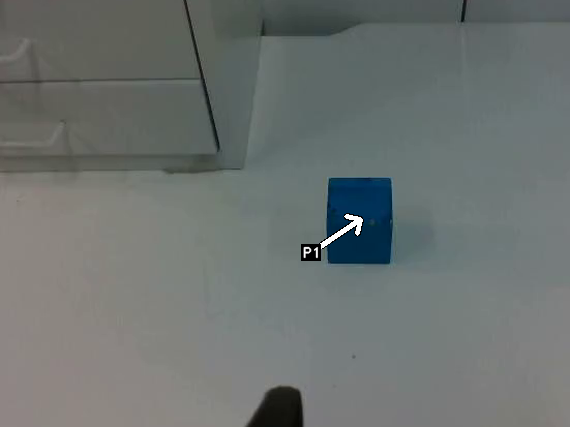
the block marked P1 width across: 5 cm
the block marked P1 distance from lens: 47 cm
